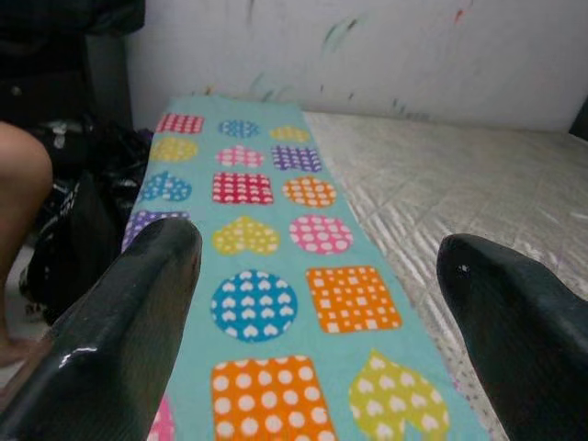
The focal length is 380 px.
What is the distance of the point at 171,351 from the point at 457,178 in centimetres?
114.3

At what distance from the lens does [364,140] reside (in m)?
1.244

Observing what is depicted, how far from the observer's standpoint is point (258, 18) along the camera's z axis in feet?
4.070

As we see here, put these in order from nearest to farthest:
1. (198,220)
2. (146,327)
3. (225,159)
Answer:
(146,327) < (198,220) < (225,159)

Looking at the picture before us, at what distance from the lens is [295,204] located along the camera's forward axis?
0.841 meters

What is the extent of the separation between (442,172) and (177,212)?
778 mm

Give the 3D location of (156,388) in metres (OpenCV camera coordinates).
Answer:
(-0.028, 0.034, 0.074)

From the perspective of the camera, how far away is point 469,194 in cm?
102.2

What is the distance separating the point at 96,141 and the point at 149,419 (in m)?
1.040

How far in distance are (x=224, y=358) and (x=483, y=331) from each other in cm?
46.9

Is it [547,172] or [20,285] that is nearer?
[20,285]

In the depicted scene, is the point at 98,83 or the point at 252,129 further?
the point at 252,129

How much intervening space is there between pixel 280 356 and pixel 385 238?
37.7 cm

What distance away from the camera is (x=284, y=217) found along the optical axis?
0.793 metres

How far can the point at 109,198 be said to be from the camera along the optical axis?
89.6cm

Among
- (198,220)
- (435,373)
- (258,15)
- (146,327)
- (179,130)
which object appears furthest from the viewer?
(258,15)

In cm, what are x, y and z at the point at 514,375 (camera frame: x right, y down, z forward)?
(4.0, 2.9, 7.0)

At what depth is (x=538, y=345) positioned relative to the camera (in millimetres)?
63

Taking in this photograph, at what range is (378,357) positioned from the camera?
1.755 feet

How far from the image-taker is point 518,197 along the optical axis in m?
1.055

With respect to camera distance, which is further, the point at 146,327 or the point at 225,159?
the point at 225,159

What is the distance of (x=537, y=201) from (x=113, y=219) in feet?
3.680

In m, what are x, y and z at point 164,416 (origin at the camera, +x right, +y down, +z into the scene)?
(-0.152, 0.225, 0.425)
